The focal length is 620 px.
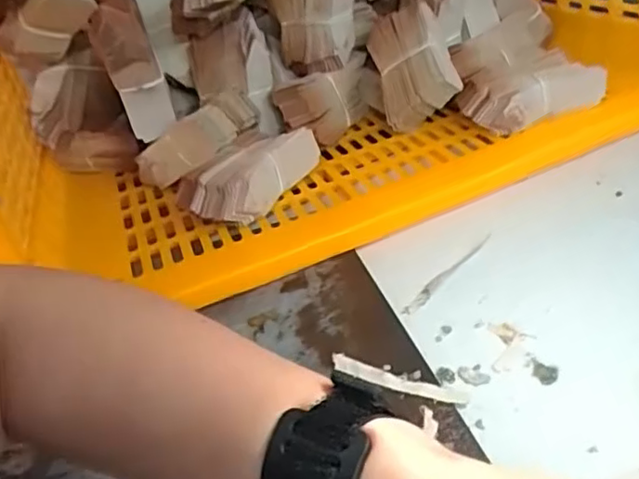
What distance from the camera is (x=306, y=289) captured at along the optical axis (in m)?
0.48

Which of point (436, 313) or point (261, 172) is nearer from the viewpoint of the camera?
point (436, 313)

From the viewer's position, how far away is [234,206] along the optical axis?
0.49m

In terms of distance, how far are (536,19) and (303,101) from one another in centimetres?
29.4

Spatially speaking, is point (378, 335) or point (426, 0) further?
point (426, 0)

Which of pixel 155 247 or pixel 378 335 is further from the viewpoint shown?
pixel 155 247

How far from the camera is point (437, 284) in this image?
47.3 cm

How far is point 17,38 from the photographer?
0.54m

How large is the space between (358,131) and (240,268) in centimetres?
22.7

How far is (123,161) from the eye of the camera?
0.63 metres

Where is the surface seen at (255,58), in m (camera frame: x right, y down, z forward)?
(-0.061, -0.174, 0.587)

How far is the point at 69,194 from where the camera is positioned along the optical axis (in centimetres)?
60.6

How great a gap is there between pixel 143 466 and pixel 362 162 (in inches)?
15.01

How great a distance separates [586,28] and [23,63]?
22.33 inches

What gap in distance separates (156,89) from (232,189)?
0.432 feet

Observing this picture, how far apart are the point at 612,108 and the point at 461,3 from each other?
7.47 inches

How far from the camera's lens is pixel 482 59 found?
0.58 m

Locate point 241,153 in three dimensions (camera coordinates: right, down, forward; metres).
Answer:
(-0.065, -0.073, 0.525)

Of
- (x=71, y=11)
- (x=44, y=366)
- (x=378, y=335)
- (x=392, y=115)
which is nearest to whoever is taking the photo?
(x=44, y=366)

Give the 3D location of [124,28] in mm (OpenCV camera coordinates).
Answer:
(-153, -167, 493)

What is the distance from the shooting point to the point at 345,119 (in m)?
0.61

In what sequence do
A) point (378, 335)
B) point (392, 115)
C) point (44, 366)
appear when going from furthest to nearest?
point (392, 115) > point (378, 335) > point (44, 366)

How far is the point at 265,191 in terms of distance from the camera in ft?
1.70
